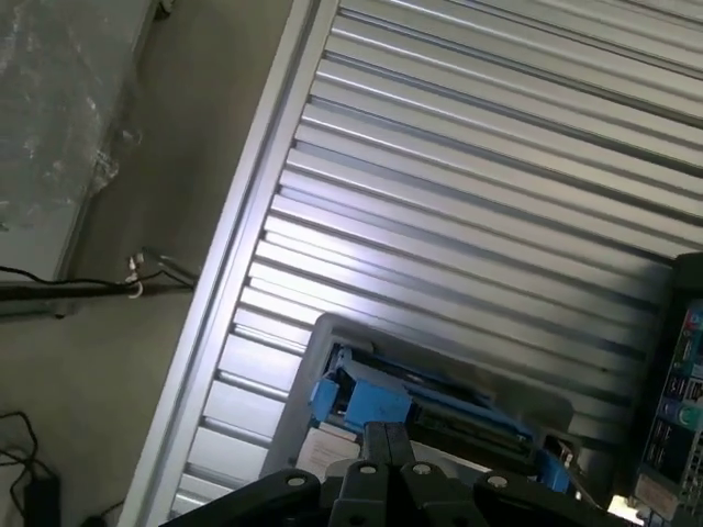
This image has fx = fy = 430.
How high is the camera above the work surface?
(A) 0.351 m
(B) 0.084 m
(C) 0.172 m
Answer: (A)
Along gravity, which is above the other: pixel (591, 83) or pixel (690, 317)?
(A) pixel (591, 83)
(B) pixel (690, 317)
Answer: (B)
